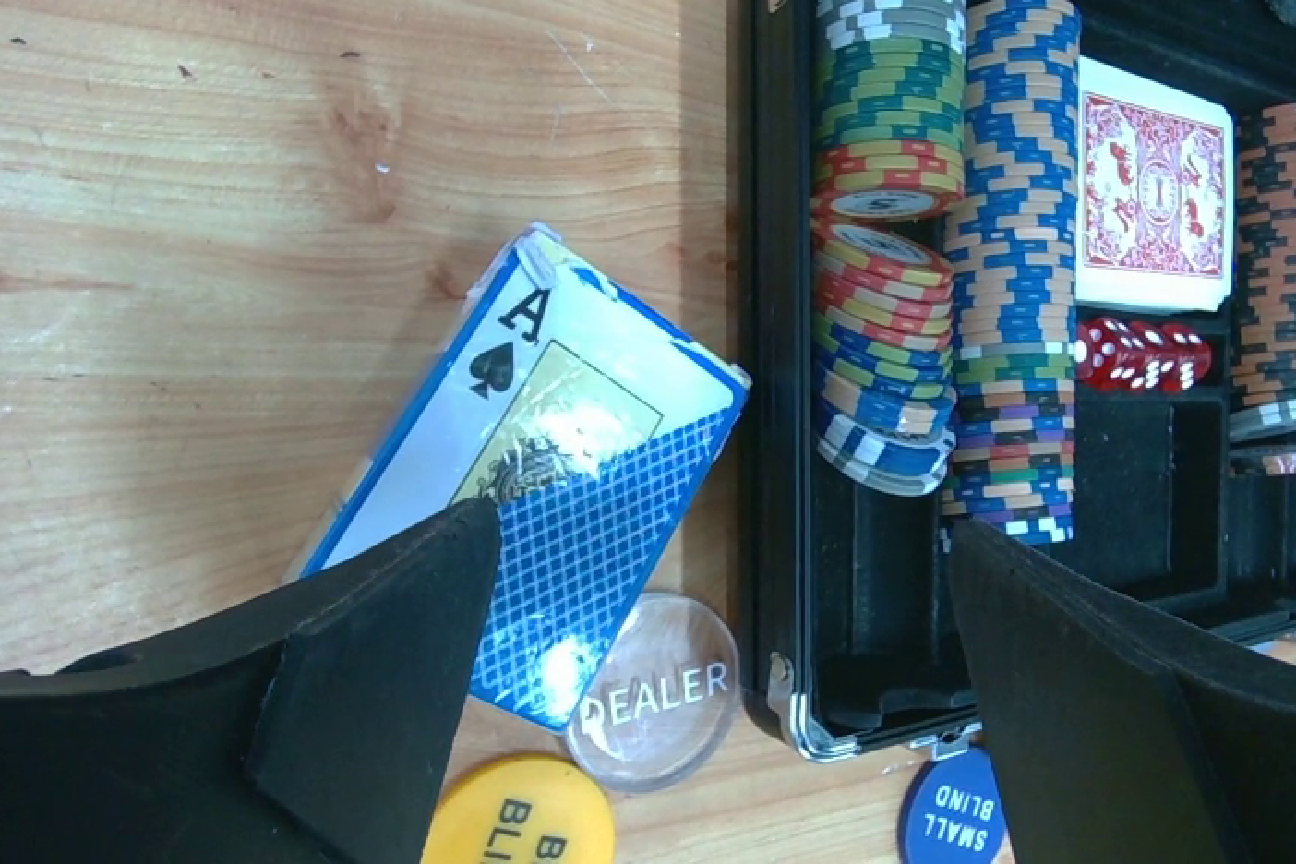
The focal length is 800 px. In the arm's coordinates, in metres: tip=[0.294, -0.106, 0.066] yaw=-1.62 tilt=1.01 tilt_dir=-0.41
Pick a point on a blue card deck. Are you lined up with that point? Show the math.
Blue card deck: pixel (538, 477)
Where the gripper would land if it went straight down: (644, 514)
Offset right in the picture: about -0.025 m
Offset up in the picture: about 0.009 m
Picture right, in the arm's axes = (cos(yaw), sin(yaw)) = (cos(-1.62), sin(-1.62)) = (-0.049, -0.999)
Picture up, in the arm's axes = (-sin(yaw), cos(yaw)) = (0.999, -0.049)
Move = offset right * picture right + offset up * picture up = -0.025 * (-0.049, -0.999) + 0.009 * (0.999, -0.049) = (0.010, 0.025) m
Target = tip + move = (0.294, -0.106) + (0.010, 0.025) = (0.304, -0.081) m
Length of the move = sqrt(0.010^2 + 0.025^2) = 0.027 m
Lined up (within 0.02 m)? 0.027 >= 0.02, so no
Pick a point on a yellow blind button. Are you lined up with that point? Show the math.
Yellow blind button: pixel (519, 818)
Where the gripper would land if it went straight down: (644, 514)
Offset right in the picture: about -0.020 m
Offset up in the picture: about -0.072 m
Picture right, in the arm's axes = (cos(yaw), sin(yaw)) = (cos(-1.62), sin(-1.62)) = (-0.049, -0.999)
Picture up, in the arm's axes = (-sin(yaw), cos(yaw)) = (0.999, -0.049)
Move = offset right * picture right + offset up * picture up = -0.020 * (-0.049, -0.999) + (-0.072) * (0.999, -0.049) = (-0.071, 0.024) m
Target = tip + move = (0.294, -0.106) + (-0.071, 0.024) = (0.223, -0.082) m
Length of the move = sqrt((-0.071)^2 + 0.024^2) = 0.075 m
Lined up (within 0.02 m)? 0.075 >= 0.02, so no
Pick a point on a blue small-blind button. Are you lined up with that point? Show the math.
Blue small-blind button: pixel (953, 818)
Where the gripper would land if it went straight down: (644, 514)
Offset right in the picture: about 0.122 m
Offset up in the picture: about -0.101 m
Picture right, in the arm's axes = (cos(yaw), sin(yaw)) = (cos(-1.62), sin(-1.62)) = (-0.049, -0.999)
Picture up, in the arm's axes = (-sin(yaw), cos(yaw)) = (0.999, -0.049)
Move = offset right * picture right + offset up * picture up = 0.122 * (-0.049, -0.999) + (-0.101) * (0.999, -0.049) = (-0.107, -0.117) m
Target = tip + move = (0.294, -0.106) + (-0.107, -0.117) = (0.187, -0.223) m
Length of the move = sqrt((-0.107)^2 + (-0.117)^2) = 0.159 m
Lined up (within 0.02 m)? 0.159 >= 0.02, so no
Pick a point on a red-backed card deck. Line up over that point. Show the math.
Red-backed card deck: pixel (1152, 181)
Where the gripper would land if it went straight down: (644, 514)
Offset right in the picture: about 0.169 m
Offset up in the picture: about 0.106 m
Picture right, in the arm's axes = (cos(yaw), sin(yaw)) = (cos(-1.62), sin(-1.62)) = (-0.049, -0.999)
Picture up, in the arm's axes = (-sin(yaw), cos(yaw)) = (0.999, -0.049)
Move = offset right * picture right + offset up * picture up = 0.169 * (-0.049, -0.999) + 0.106 * (0.999, -0.049) = (0.098, -0.174) m
Target = tip + move = (0.294, -0.106) + (0.098, -0.174) = (0.392, -0.280) m
Length of the move = sqrt(0.098^2 + (-0.174)^2) = 0.200 m
Lined up already (within 0.02 m)? 0.200 >= 0.02, so no
